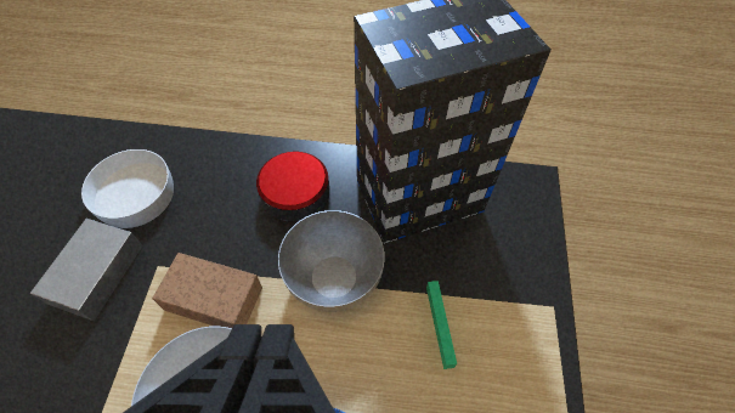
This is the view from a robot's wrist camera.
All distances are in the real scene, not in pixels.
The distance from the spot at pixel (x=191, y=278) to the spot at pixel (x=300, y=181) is 16.0cm.
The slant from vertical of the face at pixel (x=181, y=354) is 41°.
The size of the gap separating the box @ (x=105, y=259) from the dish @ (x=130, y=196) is 0.8cm.
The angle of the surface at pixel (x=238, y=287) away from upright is 90°.
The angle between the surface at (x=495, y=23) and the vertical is 90°.
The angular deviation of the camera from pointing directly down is 33°.
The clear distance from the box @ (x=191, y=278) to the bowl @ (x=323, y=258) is 2.6cm.
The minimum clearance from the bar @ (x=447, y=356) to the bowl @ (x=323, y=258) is 5.2cm.
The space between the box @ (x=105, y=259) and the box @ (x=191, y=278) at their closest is 6.4cm.
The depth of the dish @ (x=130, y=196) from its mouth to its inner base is 2.4cm.
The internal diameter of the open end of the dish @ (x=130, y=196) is 9.9cm.
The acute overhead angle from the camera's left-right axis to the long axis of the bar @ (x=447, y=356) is 83°.
